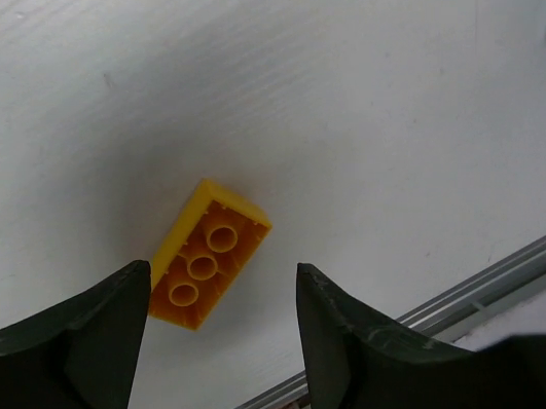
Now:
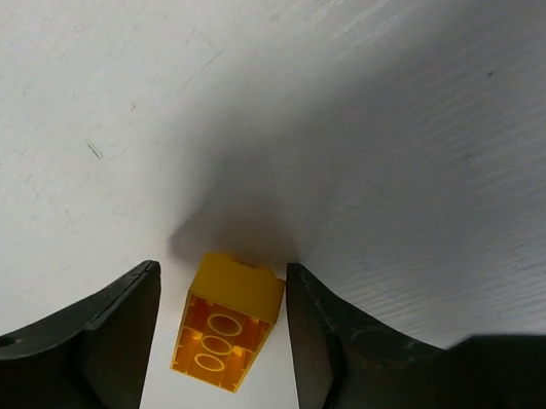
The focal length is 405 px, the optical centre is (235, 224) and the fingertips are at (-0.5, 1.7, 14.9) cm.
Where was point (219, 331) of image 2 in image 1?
[213, 247]
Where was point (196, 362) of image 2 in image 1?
[169, 297]
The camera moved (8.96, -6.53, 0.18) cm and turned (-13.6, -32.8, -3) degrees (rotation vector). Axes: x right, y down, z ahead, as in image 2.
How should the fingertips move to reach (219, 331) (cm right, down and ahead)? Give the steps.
In image 1: (213, 247)
Lens distortion: small
With the camera's turn undone = (213, 247) rotated by (13.6, 32.8, 3) degrees = (470, 149)
Disparity in x = 470 − 219 = 251 px
Pixels from centre = 470 − 235 = 235 px
Depth = (focal length × move right − pixels from centre × move ahead) ÷ disparity = (405 × 8.96 − 235 × 0.18) ÷ 251 = (3628.8 − 42.3) ÷ 251 = 3586.5 ÷ 251 = 14.3 cm
Right of the camera = (x − centre x) × depth ÷ focal length = (219 − 235) × 14.3 ÷ 405 = -0.6 cm
Down from the camera = (y − centre y) × depth ÷ focal length = (331 − 224) × 14.3 ÷ 405 = 3.8 cm
From the fingertips = (right, down, depth) − fingertips = (-0.6, 3.8, 14.3) − (-0.5, 1.7, 14.9) = (-0.1, 2.1, -0.6) cm
If I closed now, would that point be between the fingertips? yes
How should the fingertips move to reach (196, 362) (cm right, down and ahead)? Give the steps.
In image 1: (169, 297)
Lens distortion: small
With the camera's turn undone = (169, 297) rotated by (13.6, 32.8, 3) degrees = (410, 202)
Disparity in x = 410 − 196 = 214 px
Pixels from centre = 410 − 235 = 175 px
Depth = (focal length × move right − pixels from centre × move ahead) ÷ disparity = (405 × 8.96 − 175 × 0.18) ÷ 214 = (3628.8 − 31.5) ÷ 214 = 3597.3 ÷ 214 = 16.8 cm
Right of the camera = (x − centre x) × depth ÷ focal length = (196 − 235) × 16.8 ÷ 405 = -1.6 cm
Down from the camera = (y − centre y) × depth ÷ focal length = (362 − 224) × 16.8 ÷ 405 = 5.7 cm
From the fingertips = (right, down, depth) − fingertips = (-1.6, 5.7, 16.8) − (-0.5, 1.7, 14.9) = (-1.1, 4.0, 1.9) cm
If I closed now, would that point be between the fingertips? no
